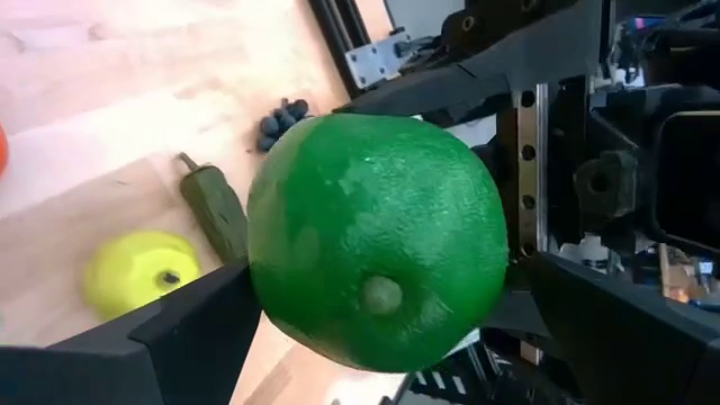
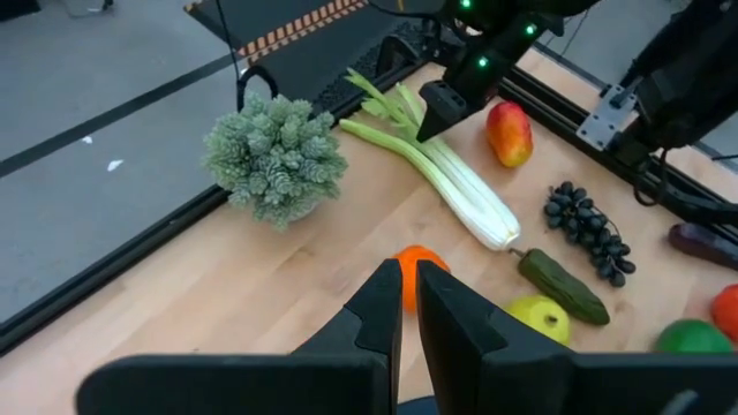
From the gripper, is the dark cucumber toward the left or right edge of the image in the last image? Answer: Right
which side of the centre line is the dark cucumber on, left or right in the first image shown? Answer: Left
